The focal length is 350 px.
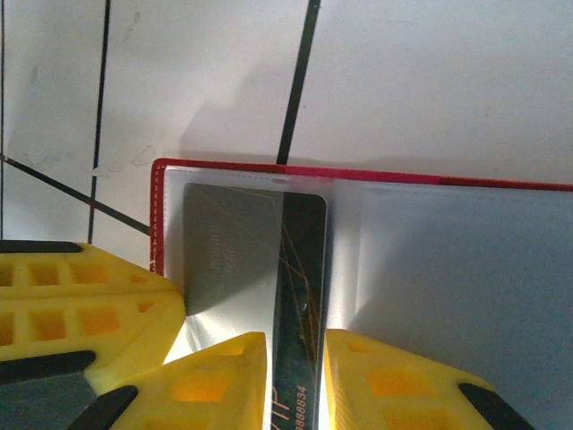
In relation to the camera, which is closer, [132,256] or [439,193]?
[439,193]

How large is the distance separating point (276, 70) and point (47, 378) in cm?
10.0

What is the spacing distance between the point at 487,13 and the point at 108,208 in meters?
0.15

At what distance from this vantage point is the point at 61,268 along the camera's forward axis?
10.9cm

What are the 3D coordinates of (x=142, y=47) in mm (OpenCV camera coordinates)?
(-56, -67, 137)

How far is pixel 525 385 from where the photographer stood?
77mm

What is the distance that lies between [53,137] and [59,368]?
13.9 cm

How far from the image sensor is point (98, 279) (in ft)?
0.38

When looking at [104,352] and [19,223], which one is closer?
[104,352]

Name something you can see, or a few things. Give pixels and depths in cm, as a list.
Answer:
- dark card [300,269]: 10.5 cm

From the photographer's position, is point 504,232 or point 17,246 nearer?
point 504,232

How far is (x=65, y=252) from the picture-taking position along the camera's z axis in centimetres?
11.4

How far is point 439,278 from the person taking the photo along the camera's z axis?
86 mm

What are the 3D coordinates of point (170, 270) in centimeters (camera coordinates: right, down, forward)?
(-4.6, 2.1, 14.0)

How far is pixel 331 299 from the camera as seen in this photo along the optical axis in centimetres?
10.2

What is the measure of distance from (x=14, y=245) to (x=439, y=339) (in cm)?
12.6

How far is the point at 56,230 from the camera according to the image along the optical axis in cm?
18.8

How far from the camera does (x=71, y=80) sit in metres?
0.17
